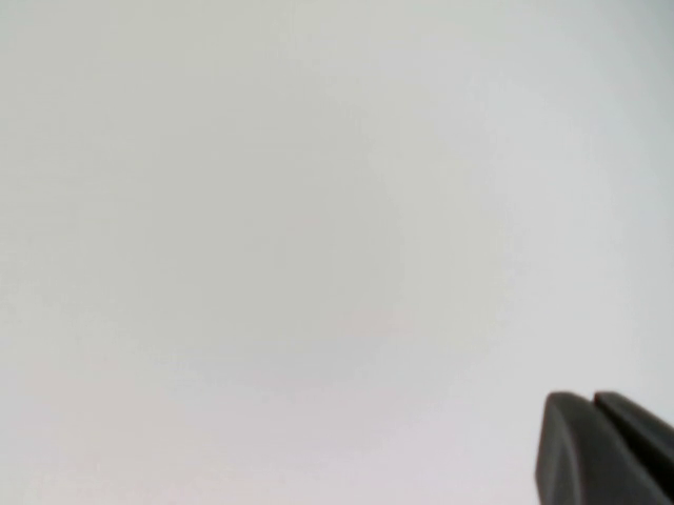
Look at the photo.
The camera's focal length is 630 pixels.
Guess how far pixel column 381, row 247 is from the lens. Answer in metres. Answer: approx. 0.369 metres
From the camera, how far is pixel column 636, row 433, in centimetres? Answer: approx. 9.4 centimetres
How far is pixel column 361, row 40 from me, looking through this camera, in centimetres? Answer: approx. 36.5 centimetres
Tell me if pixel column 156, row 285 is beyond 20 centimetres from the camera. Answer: yes
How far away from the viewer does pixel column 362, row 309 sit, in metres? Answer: approx. 0.370 metres
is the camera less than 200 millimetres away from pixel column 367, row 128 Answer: no
